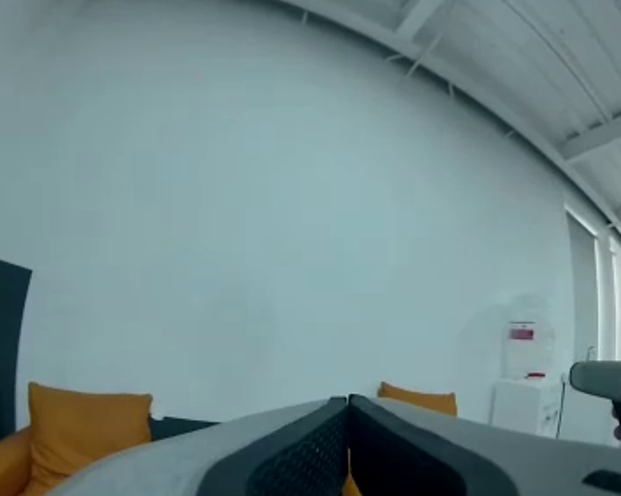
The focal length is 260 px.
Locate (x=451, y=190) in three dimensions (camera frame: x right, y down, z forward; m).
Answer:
(0.801, -0.339, 1.394)

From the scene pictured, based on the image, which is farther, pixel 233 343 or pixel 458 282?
pixel 458 282

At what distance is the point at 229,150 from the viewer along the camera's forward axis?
1043mm

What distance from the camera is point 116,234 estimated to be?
2.774 feet

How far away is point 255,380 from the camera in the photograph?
880 mm

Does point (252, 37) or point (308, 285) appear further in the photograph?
point (252, 37)

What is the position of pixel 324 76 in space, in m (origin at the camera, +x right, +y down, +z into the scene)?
(0.061, -0.909, 1.283)

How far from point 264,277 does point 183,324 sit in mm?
332

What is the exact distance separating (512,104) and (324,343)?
2.270 metres

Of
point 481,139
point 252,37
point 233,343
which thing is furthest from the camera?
point 481,139

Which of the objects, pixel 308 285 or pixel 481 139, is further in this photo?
pixel 481 139

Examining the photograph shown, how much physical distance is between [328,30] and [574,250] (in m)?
2.882

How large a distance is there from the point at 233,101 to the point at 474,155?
1.489 metres

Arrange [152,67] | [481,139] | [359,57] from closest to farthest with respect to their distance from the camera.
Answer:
[152,67] < [359,57] < [481,139]

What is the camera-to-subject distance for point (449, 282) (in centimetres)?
125.2

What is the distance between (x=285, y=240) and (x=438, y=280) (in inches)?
30.94

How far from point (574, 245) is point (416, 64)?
232.5cm

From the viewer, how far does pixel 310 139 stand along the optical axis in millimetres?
1171

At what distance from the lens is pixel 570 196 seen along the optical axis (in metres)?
2.064

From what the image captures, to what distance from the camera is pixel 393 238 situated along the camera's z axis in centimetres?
119.5

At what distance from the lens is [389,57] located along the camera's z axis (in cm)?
146.3

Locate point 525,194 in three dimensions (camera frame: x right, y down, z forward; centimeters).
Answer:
(164.9, -44.5, 168.2)

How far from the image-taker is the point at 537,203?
1.734 meters
